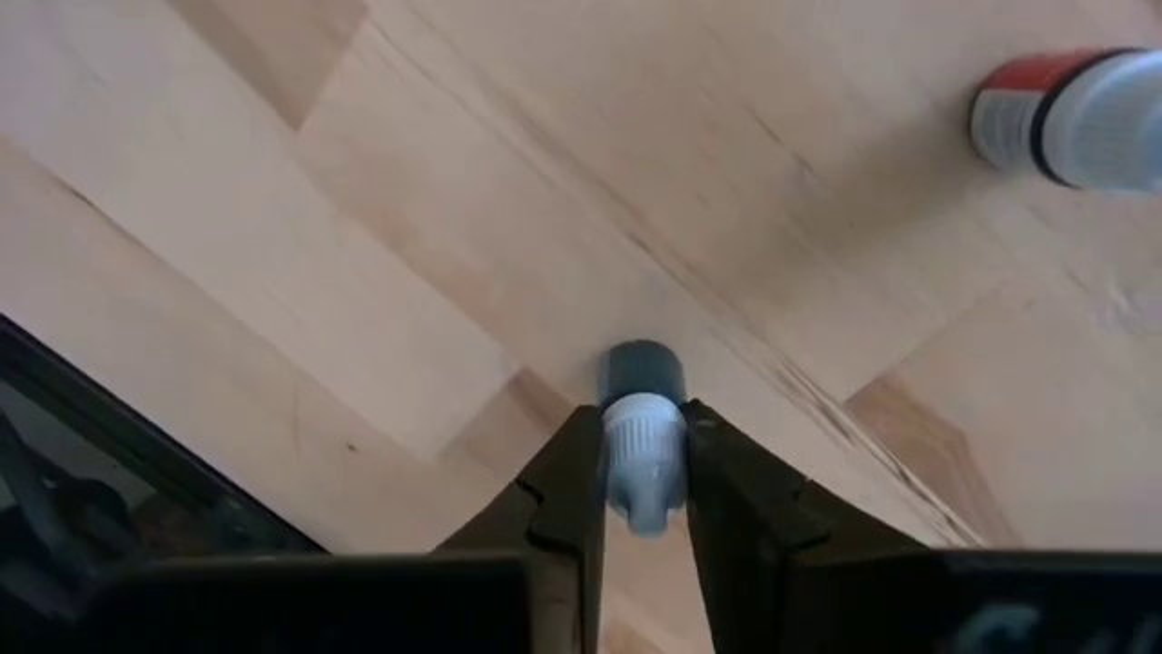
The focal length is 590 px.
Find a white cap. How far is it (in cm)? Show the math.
Pixel: (1102, 120)
Edge pixels: (1102, 62), (1102, 188)
Size in the image = 188 − 62 = 126 px
Actual size ≈ 1.7 cm
Distance from the camera = focal length × actual size ÷ size in the image = 590 × 1.7 ÷ 126 = 8.0 cm
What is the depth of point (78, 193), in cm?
14.3
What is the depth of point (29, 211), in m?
0.147
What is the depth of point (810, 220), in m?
0.115
